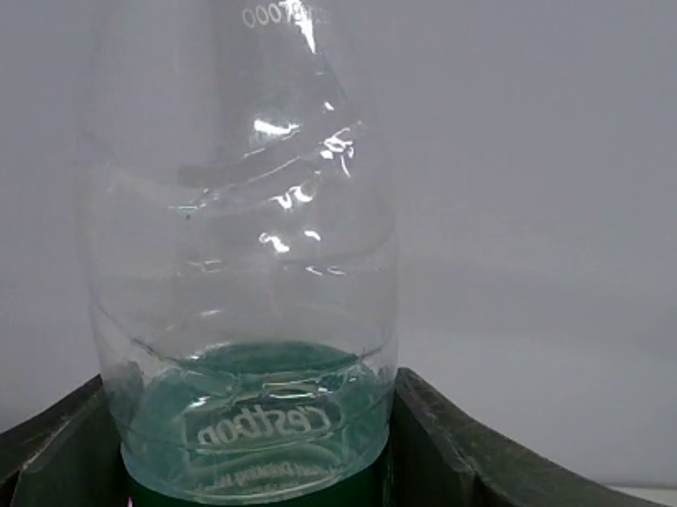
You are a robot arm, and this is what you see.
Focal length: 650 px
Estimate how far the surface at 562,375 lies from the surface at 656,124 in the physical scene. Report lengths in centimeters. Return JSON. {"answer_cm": 27.8}
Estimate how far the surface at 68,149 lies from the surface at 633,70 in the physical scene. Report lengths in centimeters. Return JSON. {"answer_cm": 39.7}
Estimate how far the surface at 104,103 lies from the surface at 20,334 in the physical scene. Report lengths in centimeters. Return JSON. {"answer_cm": 24.2}
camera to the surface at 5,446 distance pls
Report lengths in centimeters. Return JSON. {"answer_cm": 9.0}
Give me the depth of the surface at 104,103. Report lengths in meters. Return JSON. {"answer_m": 0.404}
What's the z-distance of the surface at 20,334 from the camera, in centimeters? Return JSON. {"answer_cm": 53.1}
